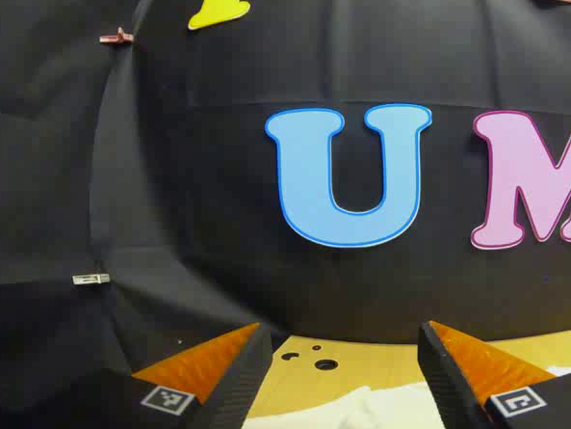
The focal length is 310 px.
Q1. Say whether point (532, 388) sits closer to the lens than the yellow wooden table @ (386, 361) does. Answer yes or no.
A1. Yes

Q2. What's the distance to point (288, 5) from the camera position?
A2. Roughly 56.2 cm

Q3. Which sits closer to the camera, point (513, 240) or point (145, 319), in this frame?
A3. Point (513, 240)

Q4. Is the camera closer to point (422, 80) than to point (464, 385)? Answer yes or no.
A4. No

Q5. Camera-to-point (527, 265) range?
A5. Roughly 51.2 cm

